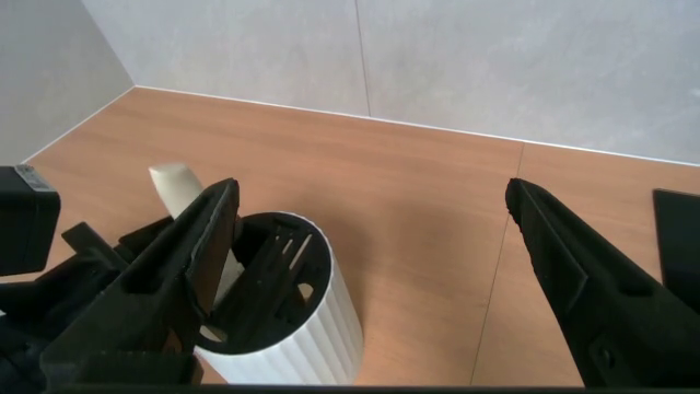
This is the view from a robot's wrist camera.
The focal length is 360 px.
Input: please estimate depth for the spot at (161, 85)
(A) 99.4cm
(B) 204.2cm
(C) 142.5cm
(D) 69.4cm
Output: (A)
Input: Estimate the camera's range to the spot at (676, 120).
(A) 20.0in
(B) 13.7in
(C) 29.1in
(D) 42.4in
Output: (A)
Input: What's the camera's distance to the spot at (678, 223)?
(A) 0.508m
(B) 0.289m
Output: (A)
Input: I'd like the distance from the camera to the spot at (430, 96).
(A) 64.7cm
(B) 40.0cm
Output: (A)
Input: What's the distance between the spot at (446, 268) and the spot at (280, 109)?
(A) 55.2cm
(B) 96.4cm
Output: (A)
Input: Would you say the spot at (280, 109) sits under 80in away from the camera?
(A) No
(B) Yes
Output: (B)
